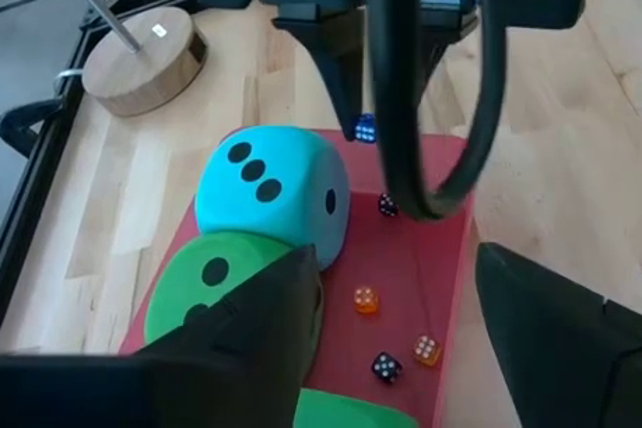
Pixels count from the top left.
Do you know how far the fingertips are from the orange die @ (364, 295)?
~8 inches

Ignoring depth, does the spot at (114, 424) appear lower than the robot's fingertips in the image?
yes

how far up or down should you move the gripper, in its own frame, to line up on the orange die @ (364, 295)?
5 inches down

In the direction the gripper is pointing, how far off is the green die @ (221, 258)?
~5 inches

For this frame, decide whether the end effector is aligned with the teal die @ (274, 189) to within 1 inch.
no

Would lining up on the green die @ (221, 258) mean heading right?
no

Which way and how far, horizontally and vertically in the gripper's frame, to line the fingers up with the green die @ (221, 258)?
3 inches left, 3 inches down

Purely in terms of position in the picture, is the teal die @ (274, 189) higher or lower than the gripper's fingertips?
higher

